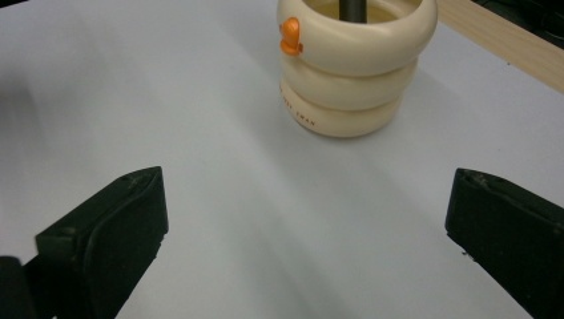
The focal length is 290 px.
> I'd like the distance from the camera to the holder located at (357, 63).
Options: 0.114 meters | 0.168 meters
0.168 meters
> Can you measure the surface at (105, 109) to the holder located at (357, 63)?
Options: 0.230 meters | 0.109 meters
0.230 meters
> what's the real distance the surface at (254, 162) to the surface at (354, 24)
Options: 0.122 meters | 0.228 meters | 0.035 meters | 0.065 meters
0.122 meters
> Ranking the surface at (527, 221) and the surface at (105, 109) by distance from the camera, which comes out farther?
Options: the surface at (527, 221) | the surface at (105, 109)
the surface at (105, 109)
